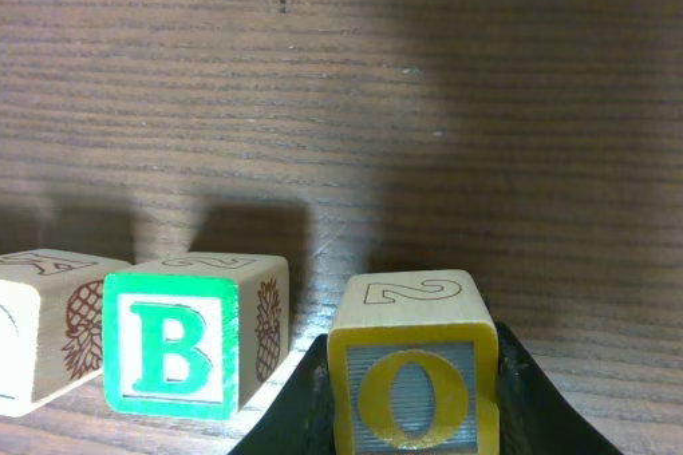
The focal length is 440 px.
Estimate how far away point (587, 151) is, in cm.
10.9
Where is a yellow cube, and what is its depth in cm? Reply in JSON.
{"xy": [411, 341], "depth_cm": 7.4}
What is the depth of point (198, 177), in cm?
11.9
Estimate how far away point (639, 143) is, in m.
0.11
